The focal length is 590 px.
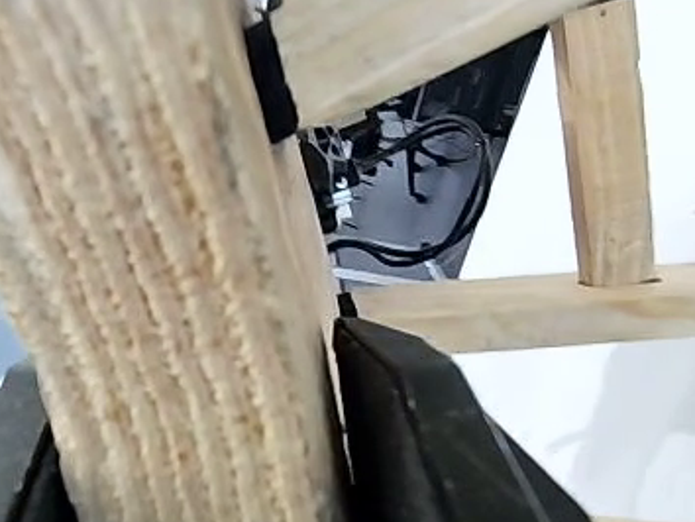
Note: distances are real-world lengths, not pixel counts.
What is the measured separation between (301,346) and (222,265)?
1.2cm

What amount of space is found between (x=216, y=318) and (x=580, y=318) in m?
0.150

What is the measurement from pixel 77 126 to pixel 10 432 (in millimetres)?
33

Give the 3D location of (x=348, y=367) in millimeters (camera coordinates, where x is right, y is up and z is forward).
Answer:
(0, -14, 79)

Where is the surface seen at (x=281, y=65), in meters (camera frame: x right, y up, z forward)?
(-0.009, 0.025, 0.079)

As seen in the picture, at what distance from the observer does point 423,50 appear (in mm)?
81

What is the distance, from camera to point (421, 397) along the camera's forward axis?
6.7 centimetres

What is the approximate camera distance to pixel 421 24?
8.1 centimetres

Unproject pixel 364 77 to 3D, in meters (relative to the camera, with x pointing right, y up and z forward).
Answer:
(0.002, 0.024, 0.080)

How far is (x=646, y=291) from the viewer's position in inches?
7.49

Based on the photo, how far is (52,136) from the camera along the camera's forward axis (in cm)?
5.7

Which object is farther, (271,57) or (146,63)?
(271,57)

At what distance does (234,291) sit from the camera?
0.059 m

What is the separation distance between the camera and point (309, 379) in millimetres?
64

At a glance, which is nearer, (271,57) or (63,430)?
(63,430)

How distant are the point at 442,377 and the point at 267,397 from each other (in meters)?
0.022

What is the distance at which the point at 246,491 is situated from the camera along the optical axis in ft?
0.195

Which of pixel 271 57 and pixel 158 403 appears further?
pixel 271 57

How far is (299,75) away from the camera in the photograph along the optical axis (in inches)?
3.13
